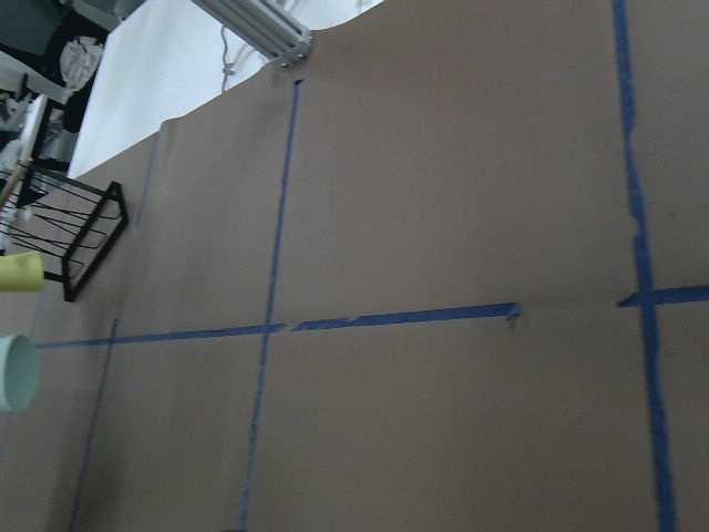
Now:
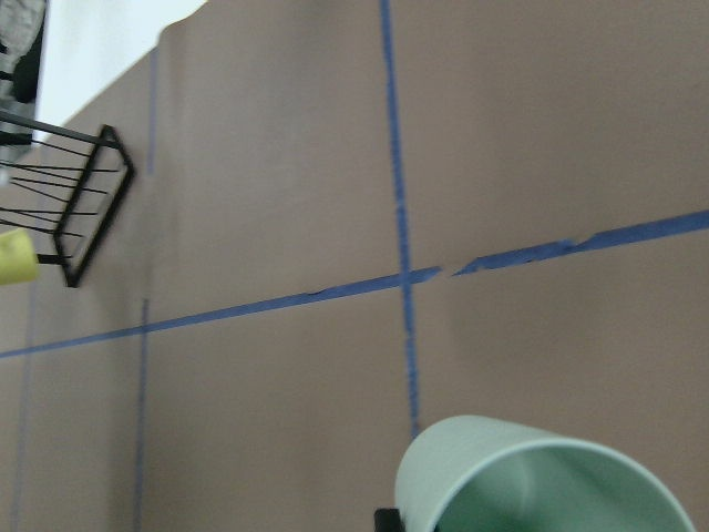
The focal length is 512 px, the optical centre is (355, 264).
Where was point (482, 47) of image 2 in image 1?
[331, 187]
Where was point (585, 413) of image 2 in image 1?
[334, 426]
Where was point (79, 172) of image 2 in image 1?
[88, 216]
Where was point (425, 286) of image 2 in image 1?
[275, 336]
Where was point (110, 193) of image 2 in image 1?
[107, 234]
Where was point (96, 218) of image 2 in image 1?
[95, 252]
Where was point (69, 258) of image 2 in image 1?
[70, 279]
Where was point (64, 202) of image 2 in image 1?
[75, 236]
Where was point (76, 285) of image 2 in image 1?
[72, 300]
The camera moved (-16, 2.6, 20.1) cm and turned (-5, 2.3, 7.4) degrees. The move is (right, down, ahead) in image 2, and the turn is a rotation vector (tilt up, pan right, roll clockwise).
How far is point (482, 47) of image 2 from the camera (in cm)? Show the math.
Match in image 1: (331, 187)
Lens distortion: small
With the camera's turn undone = (331, 187) rotated by (5, -2.3, -7.4) degrees = (297, 146)
Shift in x = 297 - 482 = -185 px
Pixels from centre = 297 - 355 = -58 px
Depth = (focal length * move right - pixels from centre * move ahead) / shift = (512 * (-16) - (-58) * 20.1) / (-185) = (-8192 - (-1165.8)) / (-185) = -7026.2 / (-185) = 38.0 cm
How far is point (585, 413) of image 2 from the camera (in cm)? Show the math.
Match in image 1: (334, 426)
Lens distortion: small
With the camera's turn undone = (334, 426) rotated by (5, -2.3, -7.4) degrees = (332, 381)
Shift in x = 332 - 585 = -253 px
Pixels from centre = 332 - 355 = -23 px
Depth = (focal length * move right - pixels from centre * move ahead) / shift = (512 * (-16) - (-23) * 20.1) / (-253) = (-8192 - (-462.3)) / (-253) = -7729.7 / (-253) = 30.6 cm
